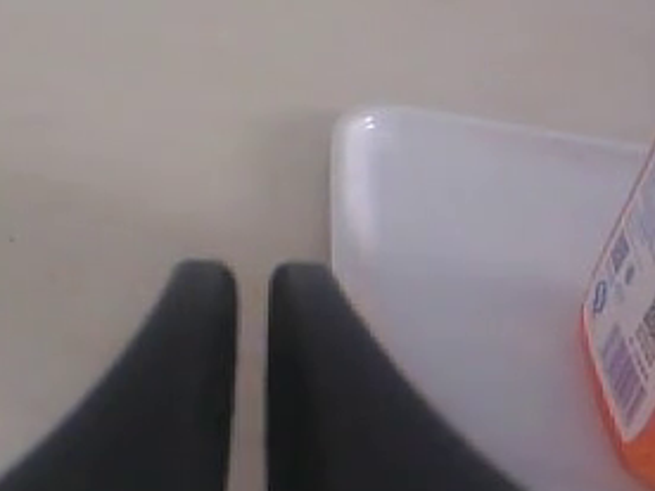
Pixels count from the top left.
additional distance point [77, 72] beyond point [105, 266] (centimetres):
9
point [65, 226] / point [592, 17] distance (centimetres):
34
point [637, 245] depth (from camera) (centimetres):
38
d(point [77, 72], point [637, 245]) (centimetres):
24
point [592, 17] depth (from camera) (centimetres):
62
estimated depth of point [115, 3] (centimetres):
53
